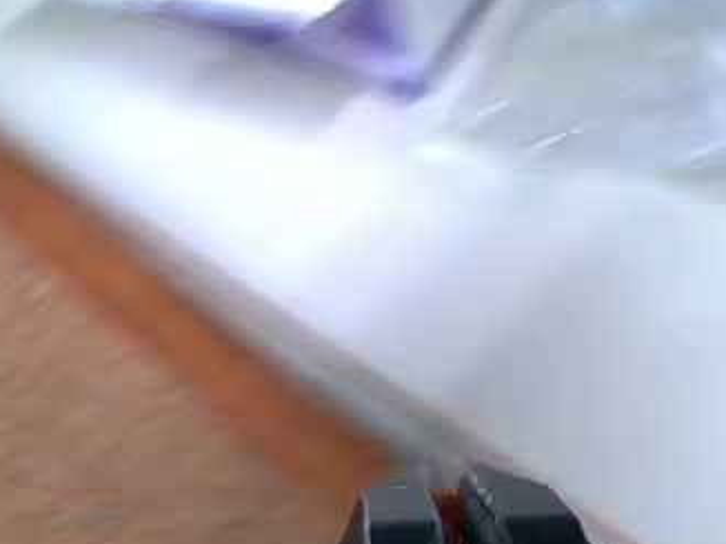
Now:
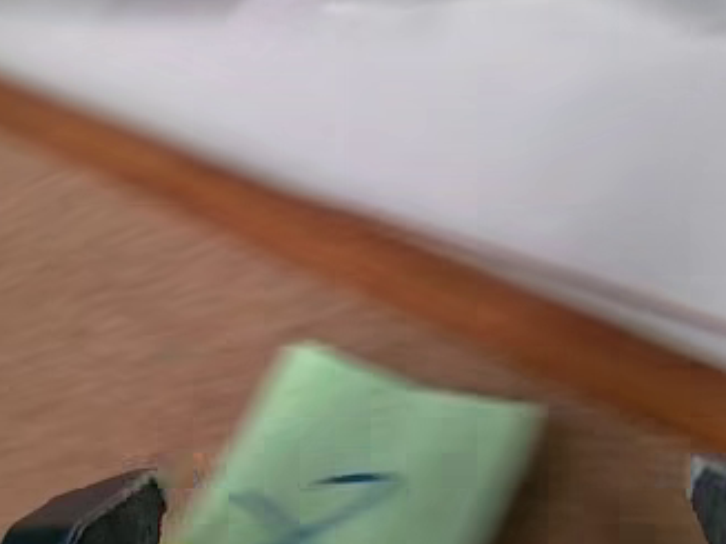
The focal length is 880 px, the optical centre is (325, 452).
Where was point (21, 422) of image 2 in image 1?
out of view
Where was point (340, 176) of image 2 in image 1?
[322, 338]
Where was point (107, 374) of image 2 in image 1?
[33, 532]
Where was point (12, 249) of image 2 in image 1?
out of view
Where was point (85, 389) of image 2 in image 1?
out of view
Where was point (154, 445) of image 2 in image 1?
out of view
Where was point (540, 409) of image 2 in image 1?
out of view
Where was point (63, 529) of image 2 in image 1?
on the gripper
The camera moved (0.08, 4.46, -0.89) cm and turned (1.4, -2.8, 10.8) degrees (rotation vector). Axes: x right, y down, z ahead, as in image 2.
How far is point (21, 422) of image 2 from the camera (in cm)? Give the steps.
In image 1: out of view, so can't triangulate
Estimated depth ≈ 17.4 cm
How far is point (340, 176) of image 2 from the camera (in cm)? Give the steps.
In image 1: (322, 338)
Lens distortion: small
Corrected for the turn = (322, 338) rotated by (-1.4, 2.8, -10.8) degrees = (345, 358)
Parallax in y = 358 - 176 = 182 px
Pixels from centre = 358 - 452 = -94 px
Depth = (focal length * move down - pixels from centre * move ahead) / parallax = (880 * 4.46 - (-94) * (-0.89)) / 182 = (3924.8 - 83.66) / 182 = 3841.14 / 182 = 21.1 cm
